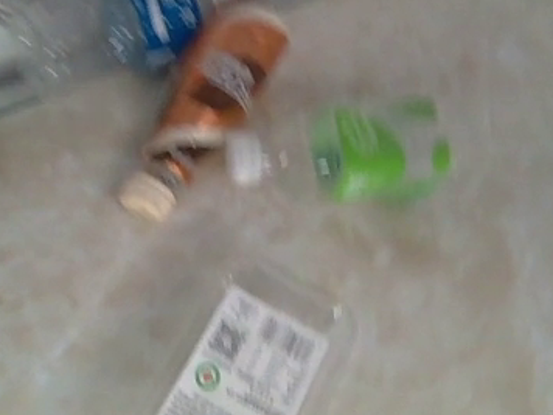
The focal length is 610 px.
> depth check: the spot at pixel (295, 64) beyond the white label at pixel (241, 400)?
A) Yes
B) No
A
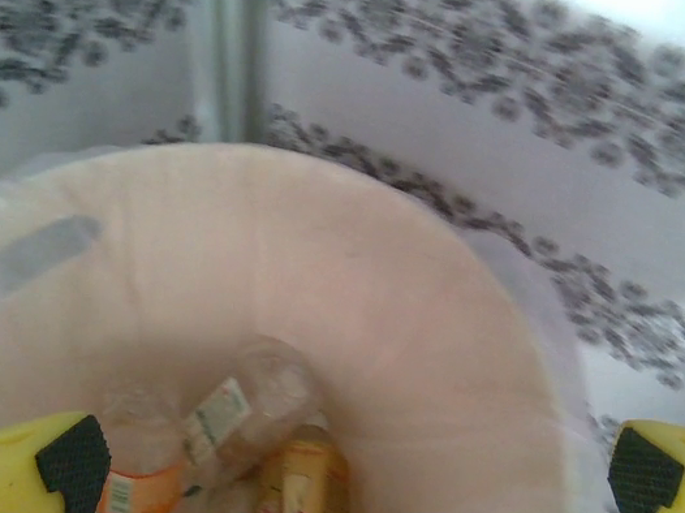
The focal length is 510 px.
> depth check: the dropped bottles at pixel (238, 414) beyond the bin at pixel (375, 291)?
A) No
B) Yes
B
